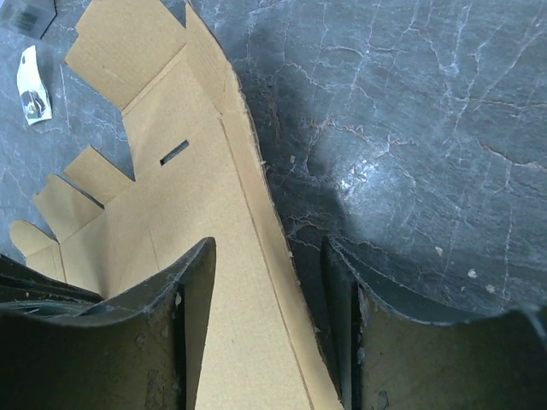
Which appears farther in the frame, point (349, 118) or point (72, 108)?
point (72, 108)

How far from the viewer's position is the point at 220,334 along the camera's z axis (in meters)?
0.19

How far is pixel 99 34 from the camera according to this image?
204 millimetres

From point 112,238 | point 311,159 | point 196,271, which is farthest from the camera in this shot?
point 112,238

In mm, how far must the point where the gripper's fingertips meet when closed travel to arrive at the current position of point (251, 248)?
29

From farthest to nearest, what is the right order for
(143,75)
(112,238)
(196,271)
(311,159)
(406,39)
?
(112,238) → (143,75) → (311,159) → (406,39) → (196,271)

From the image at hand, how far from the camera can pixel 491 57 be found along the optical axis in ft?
0.38

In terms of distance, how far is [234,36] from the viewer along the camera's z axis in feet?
0.60

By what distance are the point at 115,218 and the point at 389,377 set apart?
0.775ft

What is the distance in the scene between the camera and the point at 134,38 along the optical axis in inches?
8.02

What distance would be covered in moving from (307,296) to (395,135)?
0.08 metres

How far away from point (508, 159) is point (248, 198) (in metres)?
0.11

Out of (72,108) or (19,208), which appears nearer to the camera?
(72,108)

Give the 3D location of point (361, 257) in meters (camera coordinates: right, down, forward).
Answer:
(0.039, 0.023, 0.144)

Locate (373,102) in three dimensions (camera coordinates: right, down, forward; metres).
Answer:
(0.043, -0.044, 0.140)

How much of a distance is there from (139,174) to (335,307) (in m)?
0.18

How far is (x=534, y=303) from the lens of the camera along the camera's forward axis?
110 mm

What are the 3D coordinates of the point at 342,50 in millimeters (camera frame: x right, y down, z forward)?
(31, -69, 148)

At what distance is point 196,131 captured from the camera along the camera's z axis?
19.9 cm

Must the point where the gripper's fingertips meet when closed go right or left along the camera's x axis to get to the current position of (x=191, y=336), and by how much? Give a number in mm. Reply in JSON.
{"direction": "left", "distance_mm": 21}

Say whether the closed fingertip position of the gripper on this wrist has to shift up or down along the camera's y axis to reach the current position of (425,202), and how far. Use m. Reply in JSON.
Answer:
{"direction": "up", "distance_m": 0.020}

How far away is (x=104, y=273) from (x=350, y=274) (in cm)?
22.9

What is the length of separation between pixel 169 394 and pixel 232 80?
5.31 inches

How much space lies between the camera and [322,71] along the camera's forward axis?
15.4cm

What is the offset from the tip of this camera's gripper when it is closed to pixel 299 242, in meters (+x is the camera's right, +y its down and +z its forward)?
(0.016, 0.000, 0.013)

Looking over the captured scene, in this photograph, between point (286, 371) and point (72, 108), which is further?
point (72, 108)

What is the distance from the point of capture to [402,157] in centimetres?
13.4
